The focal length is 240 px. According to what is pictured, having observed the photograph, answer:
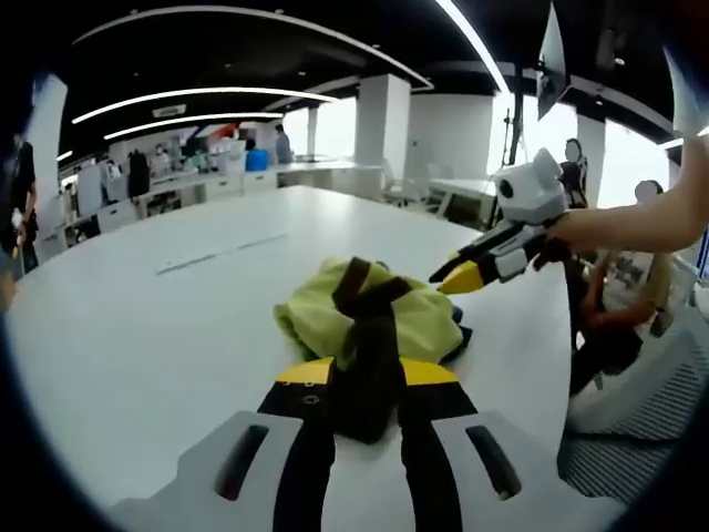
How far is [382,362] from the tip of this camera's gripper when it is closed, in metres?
0.039

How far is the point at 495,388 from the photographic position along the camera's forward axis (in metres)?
0.172

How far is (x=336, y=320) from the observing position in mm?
156

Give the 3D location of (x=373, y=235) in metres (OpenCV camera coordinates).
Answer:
(0.021, -0.059, 0.522)

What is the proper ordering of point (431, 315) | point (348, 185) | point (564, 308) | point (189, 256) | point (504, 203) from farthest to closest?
point (348, 185)
point (189, 256)
point (564, 308)
point (504, 203)
point (431, 315)

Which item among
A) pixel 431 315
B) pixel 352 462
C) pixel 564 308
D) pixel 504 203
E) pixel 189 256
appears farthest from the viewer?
pixel 189 256

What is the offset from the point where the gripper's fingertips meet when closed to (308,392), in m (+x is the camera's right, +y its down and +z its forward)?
(-0.019, 0.000, -0.045)

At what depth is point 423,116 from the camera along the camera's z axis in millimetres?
4011

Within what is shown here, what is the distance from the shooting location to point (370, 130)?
146.88 inches

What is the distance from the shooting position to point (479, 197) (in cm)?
179.5

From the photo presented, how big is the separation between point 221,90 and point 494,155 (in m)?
5.430

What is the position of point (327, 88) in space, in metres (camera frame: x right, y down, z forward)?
(-0.802, -3.743, 4.016)

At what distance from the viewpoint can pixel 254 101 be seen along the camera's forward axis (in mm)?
4418

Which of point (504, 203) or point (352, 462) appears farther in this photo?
point (504, 203)

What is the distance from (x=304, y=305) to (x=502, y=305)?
28.1 centimetres

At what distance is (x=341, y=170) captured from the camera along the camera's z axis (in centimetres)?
291.3

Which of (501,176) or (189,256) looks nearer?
(501,176)

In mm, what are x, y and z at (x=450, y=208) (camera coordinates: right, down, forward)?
(920, -568, 2366)

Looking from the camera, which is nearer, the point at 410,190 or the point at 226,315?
the point at 226,315

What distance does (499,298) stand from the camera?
0.314m

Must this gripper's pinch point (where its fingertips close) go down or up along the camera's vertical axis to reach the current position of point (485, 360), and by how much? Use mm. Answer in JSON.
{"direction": "down", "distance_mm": 52}

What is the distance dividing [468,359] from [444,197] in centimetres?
203.6

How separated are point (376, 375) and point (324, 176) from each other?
3012mm

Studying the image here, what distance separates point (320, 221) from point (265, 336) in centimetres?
41.8

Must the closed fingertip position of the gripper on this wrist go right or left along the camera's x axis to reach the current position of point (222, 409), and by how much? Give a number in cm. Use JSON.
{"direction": "left", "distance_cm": 11.3}

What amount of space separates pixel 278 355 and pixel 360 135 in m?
4.414

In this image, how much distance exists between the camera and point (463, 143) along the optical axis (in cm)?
376.3
